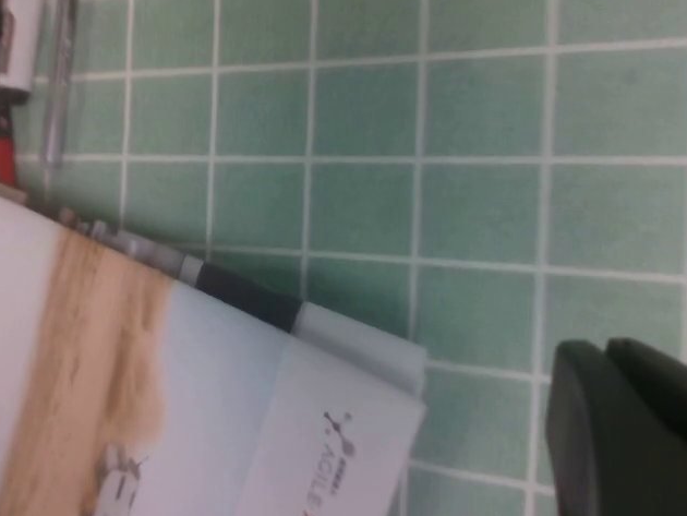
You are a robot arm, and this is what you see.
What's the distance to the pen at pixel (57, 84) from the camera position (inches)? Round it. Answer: 13in
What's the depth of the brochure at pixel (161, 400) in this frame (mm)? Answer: 281mm
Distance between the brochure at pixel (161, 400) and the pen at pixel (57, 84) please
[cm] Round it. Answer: 17cm
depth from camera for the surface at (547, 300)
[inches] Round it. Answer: 10in
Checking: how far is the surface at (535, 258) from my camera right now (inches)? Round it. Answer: 10in
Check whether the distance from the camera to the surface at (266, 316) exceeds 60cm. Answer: No
